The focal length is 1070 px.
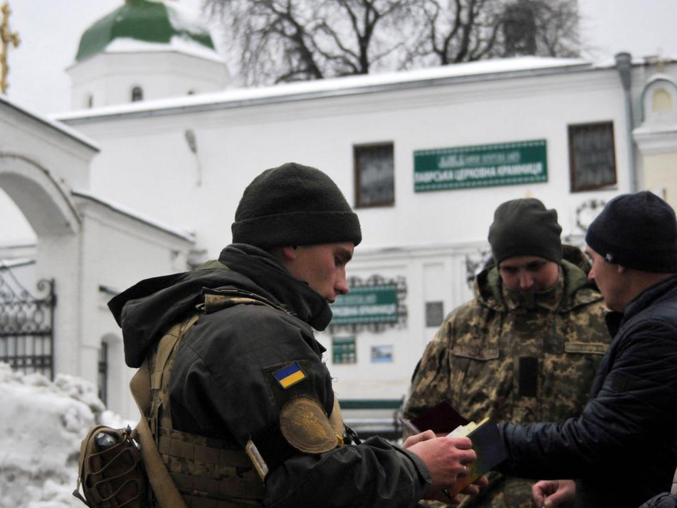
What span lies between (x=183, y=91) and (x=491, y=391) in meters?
30.1

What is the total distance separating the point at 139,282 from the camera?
2.66 meters

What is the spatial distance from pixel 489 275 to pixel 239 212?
181cm

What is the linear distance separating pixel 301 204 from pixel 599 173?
16.7 meters

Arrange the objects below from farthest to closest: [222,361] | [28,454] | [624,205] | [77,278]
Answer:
[77,278] → [28,454] → [624,205] → [222,361]

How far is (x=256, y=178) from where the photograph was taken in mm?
2620

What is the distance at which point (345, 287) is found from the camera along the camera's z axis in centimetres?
275

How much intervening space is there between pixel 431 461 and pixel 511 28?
2929cm

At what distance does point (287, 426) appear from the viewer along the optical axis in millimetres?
2216

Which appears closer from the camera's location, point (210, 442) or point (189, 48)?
point (210, 442)

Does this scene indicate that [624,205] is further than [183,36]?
No

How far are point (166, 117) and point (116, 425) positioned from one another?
1456cm

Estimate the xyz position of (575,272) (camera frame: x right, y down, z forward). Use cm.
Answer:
(92, 7, 417)

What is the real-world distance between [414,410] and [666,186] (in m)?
13.9

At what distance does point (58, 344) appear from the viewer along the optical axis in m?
14.7

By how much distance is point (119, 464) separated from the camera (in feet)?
8.11

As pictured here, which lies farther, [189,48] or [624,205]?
[189,48]

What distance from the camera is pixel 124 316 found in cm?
258

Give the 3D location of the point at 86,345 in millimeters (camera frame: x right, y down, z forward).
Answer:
(-3590, 1304, 15221)

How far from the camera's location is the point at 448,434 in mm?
3090

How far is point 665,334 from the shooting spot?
10.3 ft

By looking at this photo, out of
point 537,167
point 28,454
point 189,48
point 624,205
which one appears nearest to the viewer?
point 624,205

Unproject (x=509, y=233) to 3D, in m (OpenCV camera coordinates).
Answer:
(0.63, -0.07, 3.95)
